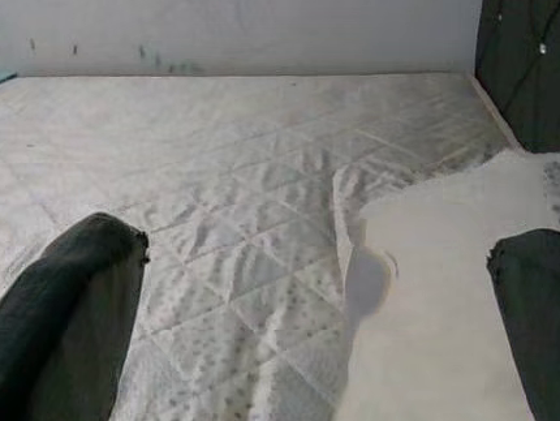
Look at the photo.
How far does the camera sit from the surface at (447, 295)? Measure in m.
around 0.388 metres

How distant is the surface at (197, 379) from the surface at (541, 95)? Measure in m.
around 0.666 metres

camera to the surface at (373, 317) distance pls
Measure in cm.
around 42.0 centimetres

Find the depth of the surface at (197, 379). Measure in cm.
around 52.2 centimetres

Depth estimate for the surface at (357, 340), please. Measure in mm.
around 414 millimetres

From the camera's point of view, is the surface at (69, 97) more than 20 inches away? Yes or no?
yes

